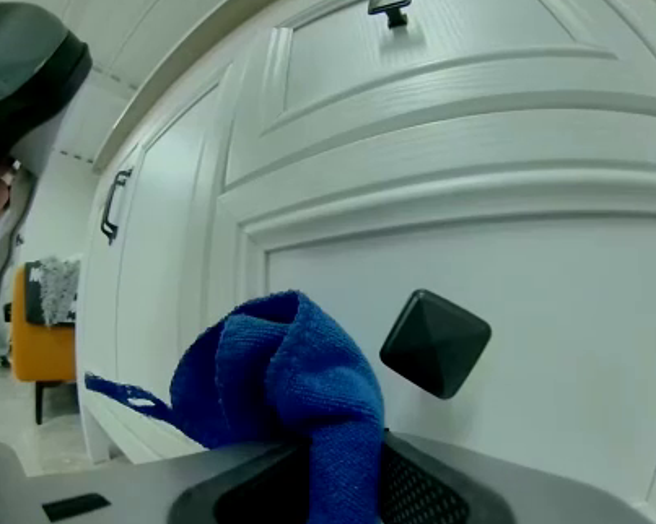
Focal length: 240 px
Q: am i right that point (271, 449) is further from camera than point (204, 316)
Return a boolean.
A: False
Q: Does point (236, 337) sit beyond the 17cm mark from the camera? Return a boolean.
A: False
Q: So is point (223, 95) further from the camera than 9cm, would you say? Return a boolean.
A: True
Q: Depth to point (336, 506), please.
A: Maybe 6.7cm.
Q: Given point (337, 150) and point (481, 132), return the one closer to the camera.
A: The closer one is point (481, 132).
